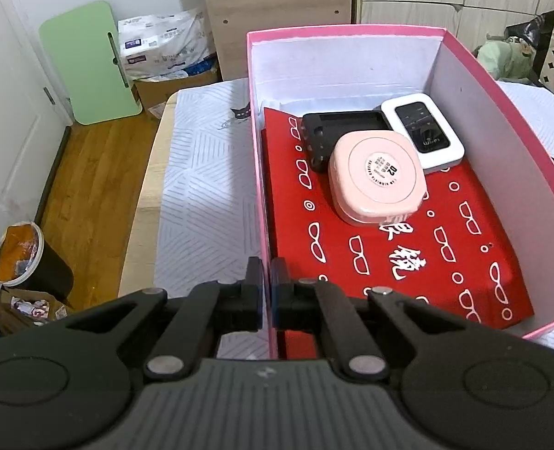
[request] The black plastic tray at <342, 122> nearer to the lens than the round pink case at <377, 176>?
[reply] No
[request] Compare the depth of the point at <78, 325> and the point at <112, 214>; which is closer to the camera?
[reply] Depth-wise, of the point at <78, 325> and the point at <112, 214>, the nearer is the point at <78, 325>.
[request] Is it the case that the white pocket router at <422, 129> is closer to the camera than the tall pink cardboard box at <533, 141>?
[reply] No
[request] How far is the point at <438, 53> from where the picture was taken? Measure in centimetres. A rough figure will do.
[reply] The point at <438, 53> appears at a camera distance of 29 centimeters.
[request] I need to know which is nearer the camera, the point at <91, 194> or the point at <142, 226>.
[reply] Of the point at <91, 194> and the point at <142, 226>, nearest the camera position is the point at <142, 226>.
